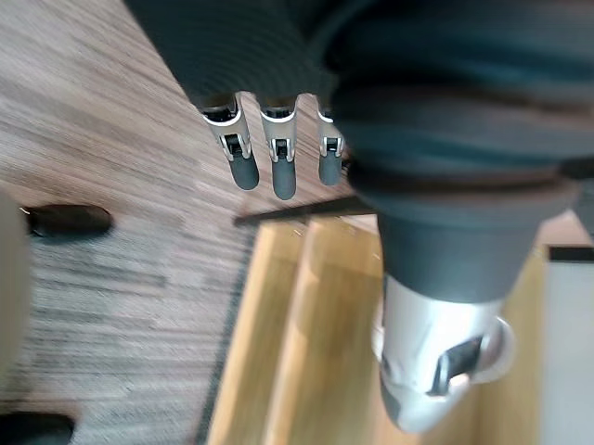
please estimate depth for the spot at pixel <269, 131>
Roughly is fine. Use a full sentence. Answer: Judging by eye, the spot at pixel <269, 131> is 12 cm from the camera.
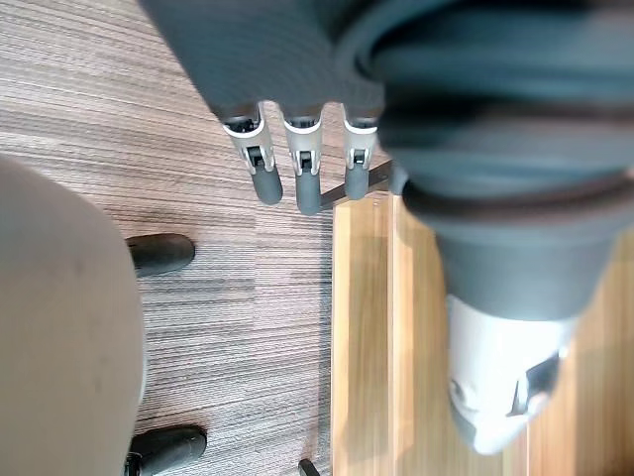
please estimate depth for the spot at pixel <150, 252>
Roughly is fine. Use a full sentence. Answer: Judging by eye, the spot at pixel <150, 252> is 44 cm from the camera.
